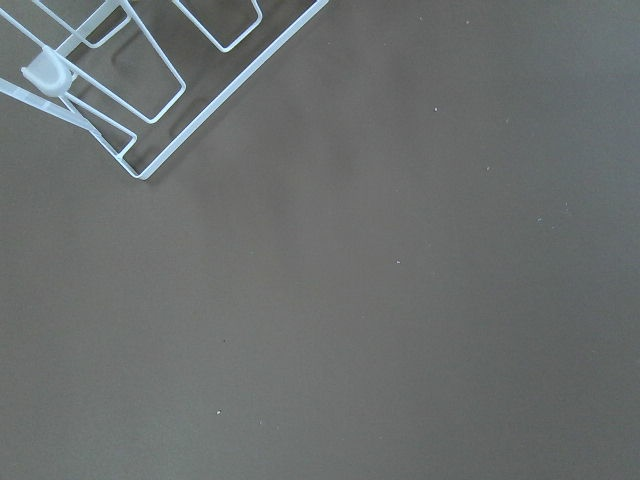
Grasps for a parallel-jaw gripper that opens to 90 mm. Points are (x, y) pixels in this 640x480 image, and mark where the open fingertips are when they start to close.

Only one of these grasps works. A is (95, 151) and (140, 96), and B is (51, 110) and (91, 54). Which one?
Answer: B

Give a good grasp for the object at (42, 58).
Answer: [[52, 113], [95, 55]]

